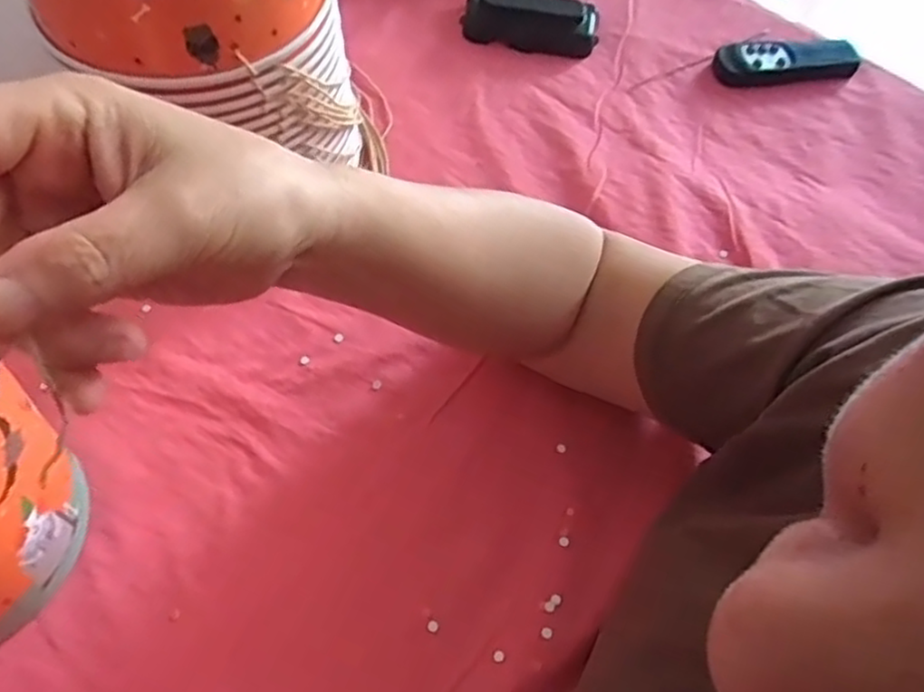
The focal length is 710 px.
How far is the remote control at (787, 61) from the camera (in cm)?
56.8
